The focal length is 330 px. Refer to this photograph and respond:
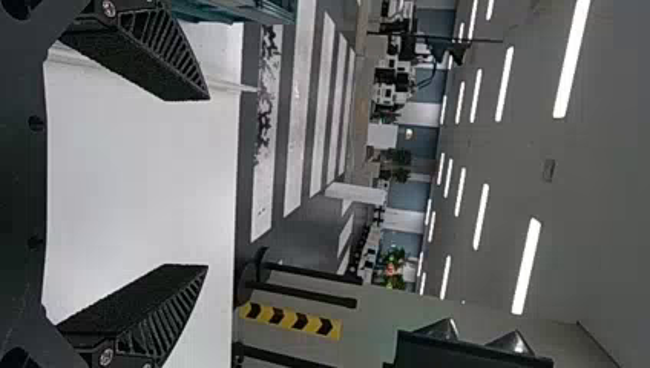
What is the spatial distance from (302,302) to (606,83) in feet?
10.332

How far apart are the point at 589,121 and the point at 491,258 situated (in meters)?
2.849

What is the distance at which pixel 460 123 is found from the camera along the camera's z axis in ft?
31.160

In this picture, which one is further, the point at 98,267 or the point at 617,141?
the point at 617,141

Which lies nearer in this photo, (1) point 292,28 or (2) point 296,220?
(1) point 292,28

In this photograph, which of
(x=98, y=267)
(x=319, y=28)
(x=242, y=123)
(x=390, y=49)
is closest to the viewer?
(x=98, y=267)

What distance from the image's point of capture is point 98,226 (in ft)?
1.244

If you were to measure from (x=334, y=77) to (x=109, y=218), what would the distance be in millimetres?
4625

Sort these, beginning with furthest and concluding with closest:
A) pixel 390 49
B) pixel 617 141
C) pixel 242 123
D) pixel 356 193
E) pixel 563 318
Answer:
pixel 390 49
pixel 356 193
pixel 563 318
pixel 617 141
pixel 242 123

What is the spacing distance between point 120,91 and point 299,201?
136.78 inches

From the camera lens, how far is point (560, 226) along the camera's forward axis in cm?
323.4

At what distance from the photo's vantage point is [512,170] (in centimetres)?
482.2

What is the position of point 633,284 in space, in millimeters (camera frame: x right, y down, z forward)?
(2061, 682, 2204)

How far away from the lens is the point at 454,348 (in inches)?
62.71

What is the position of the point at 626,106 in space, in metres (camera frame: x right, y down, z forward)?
(2.298, -0.581, 2.516)

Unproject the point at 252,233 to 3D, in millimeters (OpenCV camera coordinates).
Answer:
(-579, 408, 2641)

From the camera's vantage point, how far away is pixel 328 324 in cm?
244.7

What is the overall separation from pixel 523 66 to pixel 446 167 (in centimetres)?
634.2

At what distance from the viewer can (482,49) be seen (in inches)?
313.87

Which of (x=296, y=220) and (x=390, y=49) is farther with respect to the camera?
(x=390, y=49)

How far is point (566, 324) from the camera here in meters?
2.699

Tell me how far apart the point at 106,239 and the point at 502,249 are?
5.322 m

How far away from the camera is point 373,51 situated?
21.098 ft
